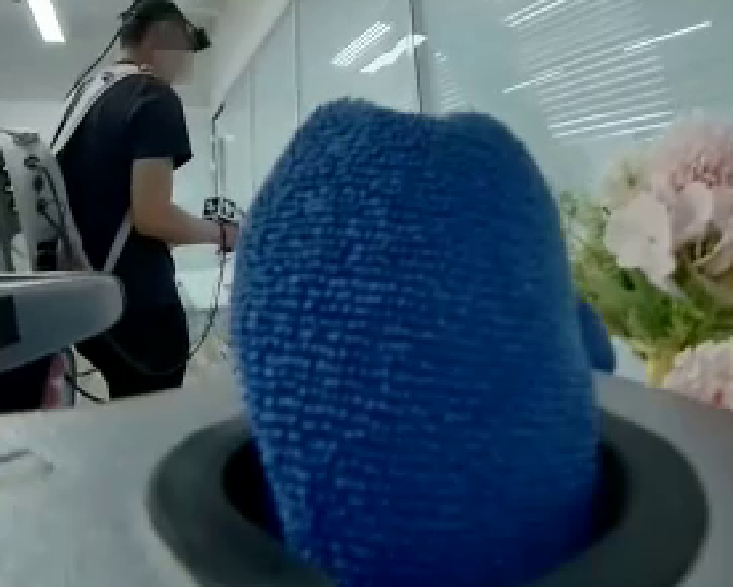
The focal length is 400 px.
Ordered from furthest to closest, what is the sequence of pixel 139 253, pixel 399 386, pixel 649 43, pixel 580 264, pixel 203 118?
pixel 203 118, pixel 139 253, pixel 649 43, pixel 580 264, pixel 399 386

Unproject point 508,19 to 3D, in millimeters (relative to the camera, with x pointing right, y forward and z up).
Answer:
(330, 752, 636)

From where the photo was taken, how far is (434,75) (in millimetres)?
1026

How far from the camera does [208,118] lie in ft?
11.416

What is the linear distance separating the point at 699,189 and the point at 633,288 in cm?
7.6

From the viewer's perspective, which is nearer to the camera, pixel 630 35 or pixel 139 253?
pixel 630 35

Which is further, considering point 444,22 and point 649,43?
point 444,22

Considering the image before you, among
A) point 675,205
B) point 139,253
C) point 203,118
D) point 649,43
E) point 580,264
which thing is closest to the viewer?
point 675,205

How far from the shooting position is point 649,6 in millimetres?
480

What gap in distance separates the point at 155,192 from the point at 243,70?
7.259ft

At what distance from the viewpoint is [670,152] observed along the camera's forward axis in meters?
0.146

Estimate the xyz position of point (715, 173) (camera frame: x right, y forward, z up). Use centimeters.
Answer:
(15.4, 13.2, 4.2)

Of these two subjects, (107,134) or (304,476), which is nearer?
(304,476)

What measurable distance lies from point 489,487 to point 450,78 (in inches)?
43.99

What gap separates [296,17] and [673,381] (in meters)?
2.257

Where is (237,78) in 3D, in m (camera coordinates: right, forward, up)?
(-1.038, 2.709, 1.548)

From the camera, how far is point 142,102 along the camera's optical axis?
814 mm

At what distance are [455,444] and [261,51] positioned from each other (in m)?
2.786

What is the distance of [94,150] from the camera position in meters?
0.816

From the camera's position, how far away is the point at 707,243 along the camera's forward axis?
0.432ft

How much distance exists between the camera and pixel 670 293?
0.151m

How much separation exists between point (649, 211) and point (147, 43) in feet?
4.113

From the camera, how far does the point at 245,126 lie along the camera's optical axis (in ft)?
8.723
